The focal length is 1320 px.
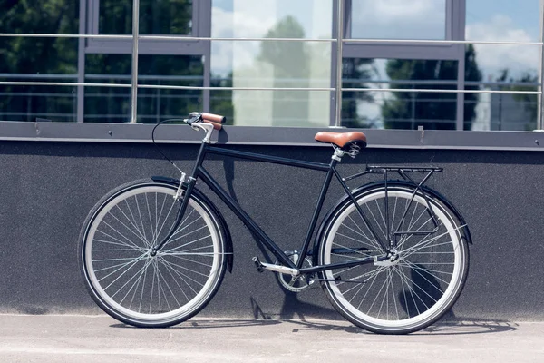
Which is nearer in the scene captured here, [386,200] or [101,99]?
[386,200]

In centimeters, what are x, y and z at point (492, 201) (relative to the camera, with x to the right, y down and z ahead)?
(123, 11, 737)

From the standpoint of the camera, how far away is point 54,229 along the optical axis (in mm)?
7447

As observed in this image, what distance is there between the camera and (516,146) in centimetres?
732

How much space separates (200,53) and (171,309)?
3155 mm

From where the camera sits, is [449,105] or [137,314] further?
[449,105]

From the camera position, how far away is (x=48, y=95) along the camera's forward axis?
11.1 m

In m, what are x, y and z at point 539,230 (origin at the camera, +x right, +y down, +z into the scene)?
(1.50, 0.27, 7.37)

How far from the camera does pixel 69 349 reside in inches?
252

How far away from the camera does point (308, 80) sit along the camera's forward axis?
10179mm

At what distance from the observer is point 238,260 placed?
741 centimetres

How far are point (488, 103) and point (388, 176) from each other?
4.44m

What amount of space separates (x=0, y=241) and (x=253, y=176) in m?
1.48

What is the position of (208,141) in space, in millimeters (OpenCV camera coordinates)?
(-337, -216, 7063)

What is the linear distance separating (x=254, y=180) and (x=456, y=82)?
3.68 metres

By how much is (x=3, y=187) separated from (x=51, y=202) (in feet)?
0.93

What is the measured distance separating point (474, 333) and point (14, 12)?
5.91m

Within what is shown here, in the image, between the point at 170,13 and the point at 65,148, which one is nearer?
the point at 65,148

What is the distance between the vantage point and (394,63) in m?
10.5

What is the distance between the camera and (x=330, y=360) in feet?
20.3

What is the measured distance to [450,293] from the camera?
22.9 ft
